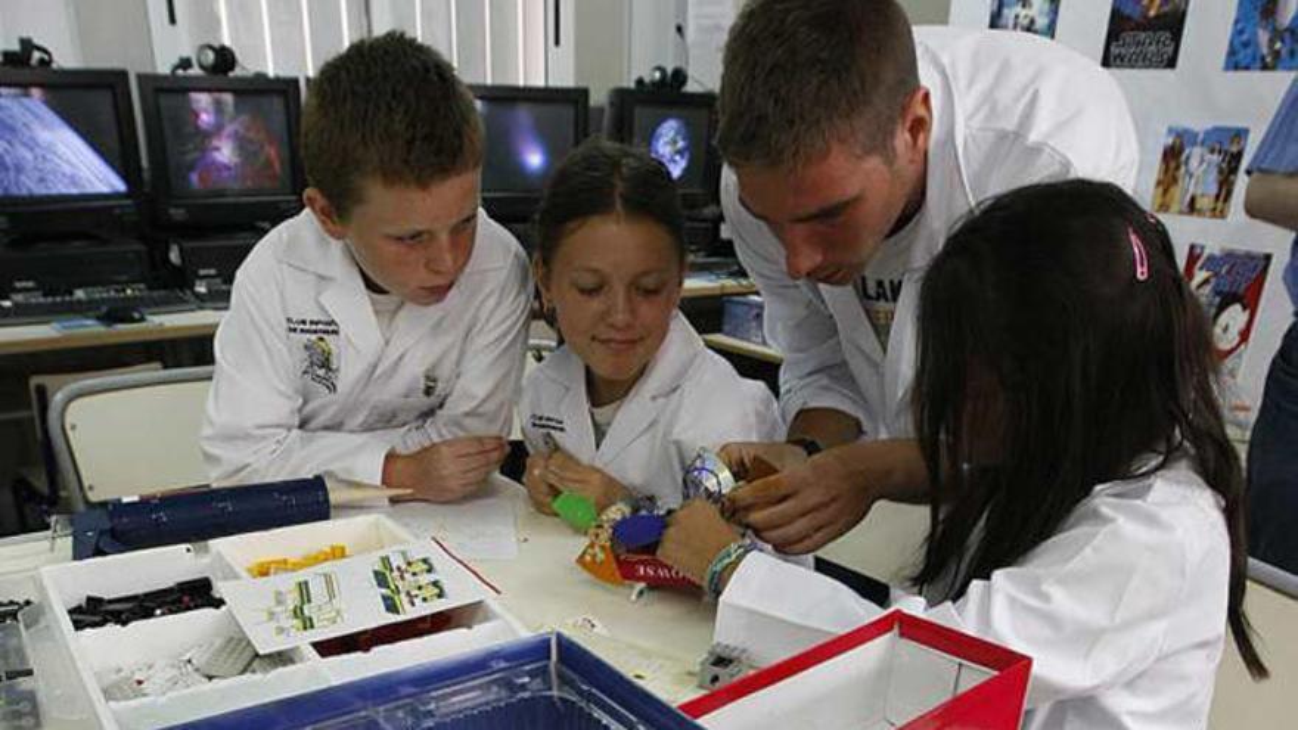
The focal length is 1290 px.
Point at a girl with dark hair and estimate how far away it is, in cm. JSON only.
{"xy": [623, 342], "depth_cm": 164.7}
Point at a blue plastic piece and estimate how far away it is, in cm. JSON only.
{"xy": [196, 515], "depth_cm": 134.1}
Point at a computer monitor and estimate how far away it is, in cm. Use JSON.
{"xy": [223, 149], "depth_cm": 302.8}
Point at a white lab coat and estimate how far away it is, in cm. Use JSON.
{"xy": [966, 167], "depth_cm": 149.1}
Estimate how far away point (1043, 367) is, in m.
1.178
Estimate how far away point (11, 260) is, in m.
2.822
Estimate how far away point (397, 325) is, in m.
1.686
